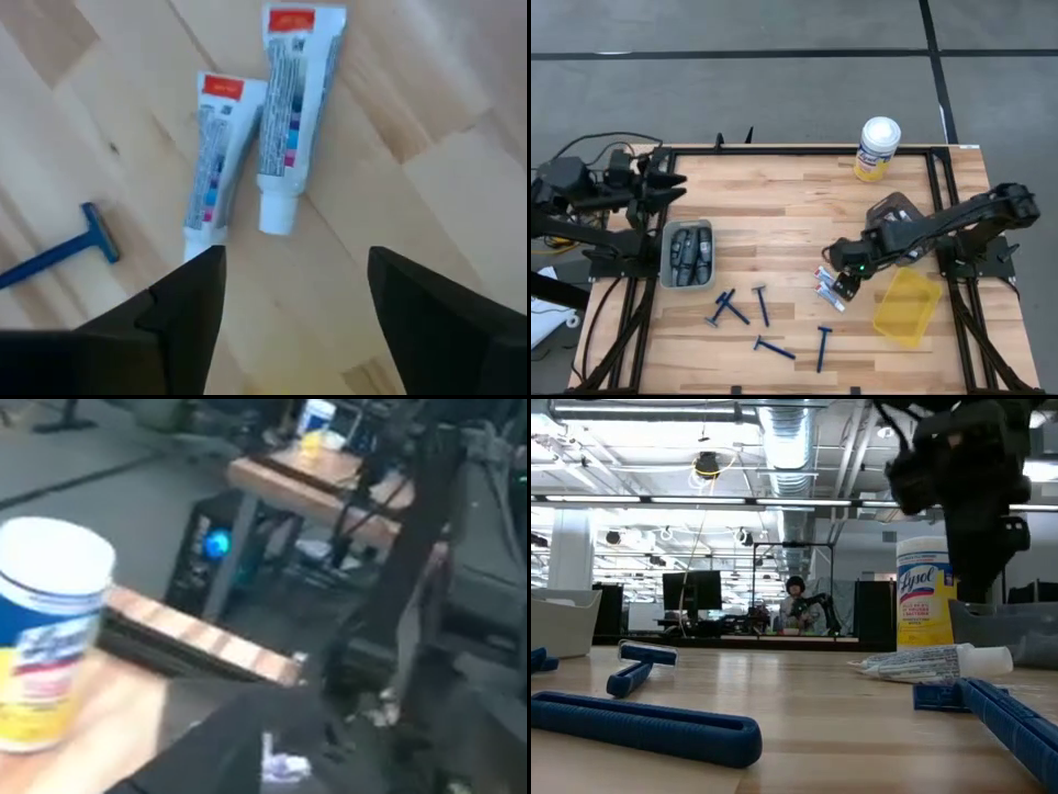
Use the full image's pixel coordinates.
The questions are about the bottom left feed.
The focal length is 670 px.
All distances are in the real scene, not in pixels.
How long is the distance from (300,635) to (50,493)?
183.5cm

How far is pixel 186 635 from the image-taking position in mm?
982

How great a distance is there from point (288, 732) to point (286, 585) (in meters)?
2.454

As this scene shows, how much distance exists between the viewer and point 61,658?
2.107ft

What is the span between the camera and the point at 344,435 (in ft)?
8.973

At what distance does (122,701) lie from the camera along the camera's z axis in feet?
2.674

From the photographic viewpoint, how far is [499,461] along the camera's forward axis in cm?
60.1

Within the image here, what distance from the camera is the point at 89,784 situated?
2.209ft

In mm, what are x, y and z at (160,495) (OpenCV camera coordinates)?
(-663, -658, 4405)

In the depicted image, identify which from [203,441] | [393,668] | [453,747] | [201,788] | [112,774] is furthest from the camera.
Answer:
[203,441]

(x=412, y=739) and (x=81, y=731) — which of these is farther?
(x=81, y=731)

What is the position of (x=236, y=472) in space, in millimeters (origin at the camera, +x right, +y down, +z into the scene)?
(-83, -399, 2162)

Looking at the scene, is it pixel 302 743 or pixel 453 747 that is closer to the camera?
pixel 453 747

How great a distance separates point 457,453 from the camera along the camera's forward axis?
0.632m

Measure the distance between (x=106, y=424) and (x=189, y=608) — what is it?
2925mm

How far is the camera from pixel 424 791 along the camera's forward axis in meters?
0.501

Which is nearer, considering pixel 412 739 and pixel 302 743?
pixel 412 739

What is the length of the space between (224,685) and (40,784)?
0.220m

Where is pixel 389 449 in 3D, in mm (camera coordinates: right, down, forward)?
(461, -535, 2410)

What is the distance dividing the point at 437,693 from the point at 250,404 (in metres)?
4.272

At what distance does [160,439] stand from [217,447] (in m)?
0.496

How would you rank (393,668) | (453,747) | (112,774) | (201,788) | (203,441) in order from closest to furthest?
(201,788) < (453,747) < (112,774) < (393,668) < (203,441)

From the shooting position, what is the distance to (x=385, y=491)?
223.8 cm
